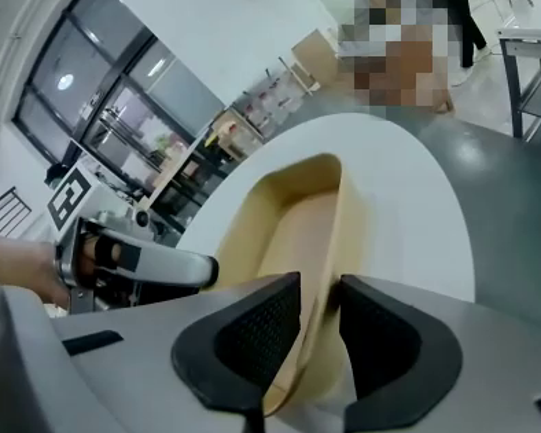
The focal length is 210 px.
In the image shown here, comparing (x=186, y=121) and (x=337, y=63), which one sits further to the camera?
(x=186, y=121)

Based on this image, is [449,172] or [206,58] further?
[206,58]

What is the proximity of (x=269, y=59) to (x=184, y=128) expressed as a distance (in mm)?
1986

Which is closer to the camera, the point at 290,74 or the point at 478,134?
the point at 478,134

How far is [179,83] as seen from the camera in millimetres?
3177

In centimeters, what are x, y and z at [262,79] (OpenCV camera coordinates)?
(-19.4, -200.0, 268.7)

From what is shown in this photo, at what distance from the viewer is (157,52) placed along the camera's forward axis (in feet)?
9.271

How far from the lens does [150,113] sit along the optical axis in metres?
3.415

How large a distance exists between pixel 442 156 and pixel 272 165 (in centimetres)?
91.4

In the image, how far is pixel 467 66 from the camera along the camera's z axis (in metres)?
1.035

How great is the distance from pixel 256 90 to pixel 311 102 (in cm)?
83.8

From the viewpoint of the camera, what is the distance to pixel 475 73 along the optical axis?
94.9 centimetres

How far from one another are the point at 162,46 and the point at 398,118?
3.920 meters

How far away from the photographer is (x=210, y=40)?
260.2cm

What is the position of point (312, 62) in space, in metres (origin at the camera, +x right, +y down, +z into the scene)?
(0.602, -2.571, 2.845)

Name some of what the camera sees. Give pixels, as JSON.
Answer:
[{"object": "thin wall", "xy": [337, 237]}]

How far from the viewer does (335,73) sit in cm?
296.0

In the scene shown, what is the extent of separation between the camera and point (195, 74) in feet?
9.597
